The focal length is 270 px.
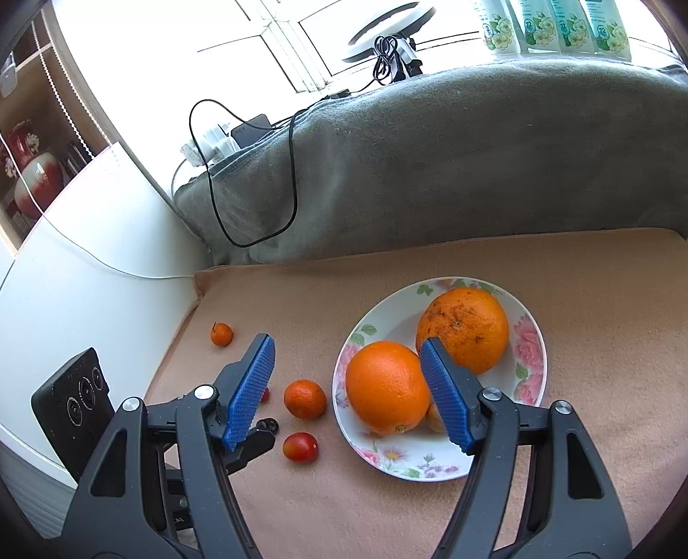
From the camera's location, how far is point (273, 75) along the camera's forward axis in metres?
0.74

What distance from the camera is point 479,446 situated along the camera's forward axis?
0.192ft

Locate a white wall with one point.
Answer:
[83,266]

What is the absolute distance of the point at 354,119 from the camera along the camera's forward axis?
8.17 inches

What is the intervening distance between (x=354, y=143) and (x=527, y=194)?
0.17m

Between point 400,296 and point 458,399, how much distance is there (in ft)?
0.61

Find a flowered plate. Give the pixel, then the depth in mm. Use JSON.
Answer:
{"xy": [528, 344], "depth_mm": 166}

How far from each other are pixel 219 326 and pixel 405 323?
28.5cm

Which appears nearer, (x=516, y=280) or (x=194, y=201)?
(x=516, y=280)

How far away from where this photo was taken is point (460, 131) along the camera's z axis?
17.9cm

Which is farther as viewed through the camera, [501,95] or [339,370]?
[339,370]

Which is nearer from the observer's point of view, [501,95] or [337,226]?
[501,95]

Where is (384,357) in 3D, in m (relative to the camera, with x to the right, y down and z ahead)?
(0.029, 0.055, 0.183)

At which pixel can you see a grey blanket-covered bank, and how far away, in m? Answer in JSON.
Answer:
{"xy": [474, 162], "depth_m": 0.195}

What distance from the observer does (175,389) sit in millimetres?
368

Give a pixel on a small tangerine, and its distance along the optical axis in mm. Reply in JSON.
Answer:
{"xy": [221, 335], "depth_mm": 374}

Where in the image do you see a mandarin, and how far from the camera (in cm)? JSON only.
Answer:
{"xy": [306, 399], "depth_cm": 22.7}

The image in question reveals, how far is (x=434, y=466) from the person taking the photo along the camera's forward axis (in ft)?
0.48

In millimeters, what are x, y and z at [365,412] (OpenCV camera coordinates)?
(15, 95, 175)

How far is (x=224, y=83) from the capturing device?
0.58 m

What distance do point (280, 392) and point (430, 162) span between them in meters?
0.28

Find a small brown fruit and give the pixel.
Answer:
[435, 418]

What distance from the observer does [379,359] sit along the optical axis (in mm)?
183
